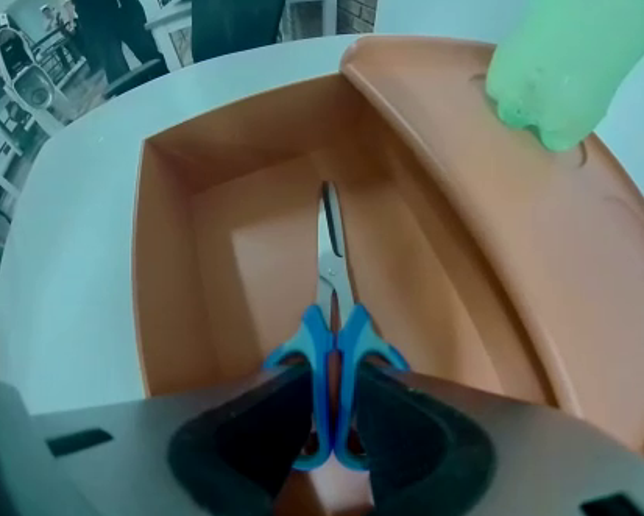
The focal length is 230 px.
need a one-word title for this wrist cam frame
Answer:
Scissors
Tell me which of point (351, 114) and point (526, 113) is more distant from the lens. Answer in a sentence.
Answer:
Point (351, 114) is more distant.
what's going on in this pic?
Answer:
A gripper is holding blue-handled scissors over an open orange-brown box on a white table, with a green bottle-like object off to the upper right.
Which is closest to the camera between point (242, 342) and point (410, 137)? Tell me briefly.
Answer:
Point (410, 137), it seems.
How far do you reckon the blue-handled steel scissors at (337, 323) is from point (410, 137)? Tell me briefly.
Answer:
Close to 94 mm.
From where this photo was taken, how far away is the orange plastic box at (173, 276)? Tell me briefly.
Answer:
Close to 101 mm.
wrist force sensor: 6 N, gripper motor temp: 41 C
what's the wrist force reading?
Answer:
6 N
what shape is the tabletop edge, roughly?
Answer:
curved, looks rounded
